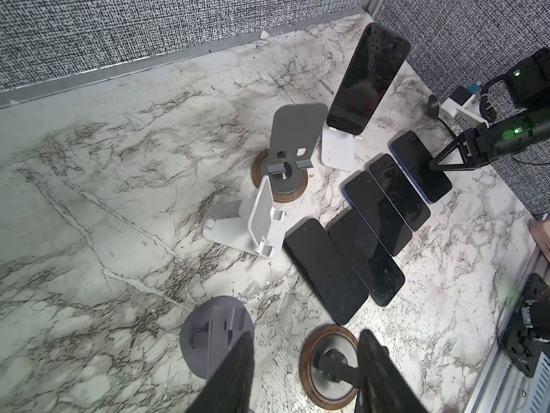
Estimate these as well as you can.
Along the image's vertical axis, the grey stand at (299, 121) is displaced from the phone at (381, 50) in this direction: down.
The phone is out of line with the gripper, and to fix that it must be moved in the image to the left.
depth from camera, the grey stand at (299, 121) vs the white stand at (338, 142): closer
The white stand at (338, 142) is, relative to the gripper in this image, on the right.
Sliding the phone over to the white stand at (338, 142) would move it in the image in this vertical direction: down.
